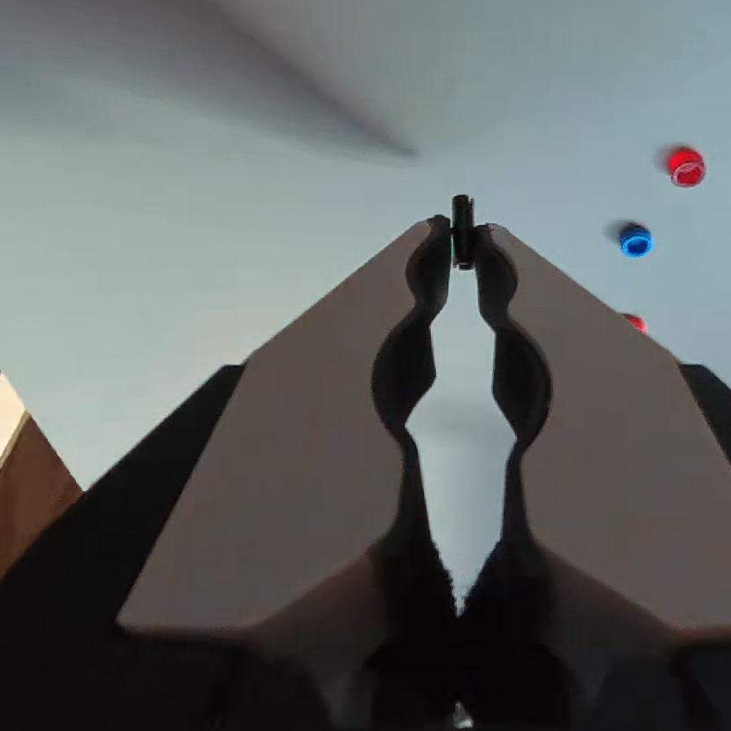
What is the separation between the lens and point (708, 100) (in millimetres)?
130

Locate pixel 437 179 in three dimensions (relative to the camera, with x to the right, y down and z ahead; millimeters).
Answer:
(18, -44, 157)

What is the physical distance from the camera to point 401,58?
5.33 inches

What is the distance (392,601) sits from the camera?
7.4cm

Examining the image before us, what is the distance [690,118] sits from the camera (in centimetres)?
13.4

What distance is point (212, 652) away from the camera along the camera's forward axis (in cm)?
6.8

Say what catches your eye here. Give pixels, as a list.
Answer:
- thin black pin [461, 222]

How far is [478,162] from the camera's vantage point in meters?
0.15

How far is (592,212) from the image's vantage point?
157 mm

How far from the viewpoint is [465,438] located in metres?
0.24

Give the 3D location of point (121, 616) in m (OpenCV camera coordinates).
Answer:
(-0.021, 0.022, 0.072)
